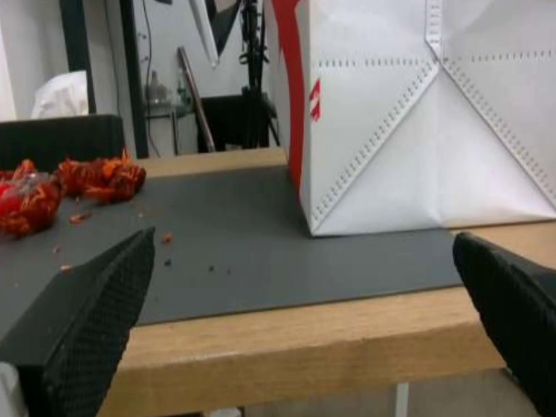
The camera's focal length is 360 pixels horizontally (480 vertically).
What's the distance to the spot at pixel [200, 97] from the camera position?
2839 mm

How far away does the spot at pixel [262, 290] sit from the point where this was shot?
215 mm

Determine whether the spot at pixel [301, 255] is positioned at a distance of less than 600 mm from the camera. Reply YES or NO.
YES

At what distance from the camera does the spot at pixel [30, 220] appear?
346 mm

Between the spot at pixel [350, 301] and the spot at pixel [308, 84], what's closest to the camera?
the spot at pixel [350, 301]

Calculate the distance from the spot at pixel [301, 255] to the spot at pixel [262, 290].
50 mm

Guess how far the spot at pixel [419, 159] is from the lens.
273 mm

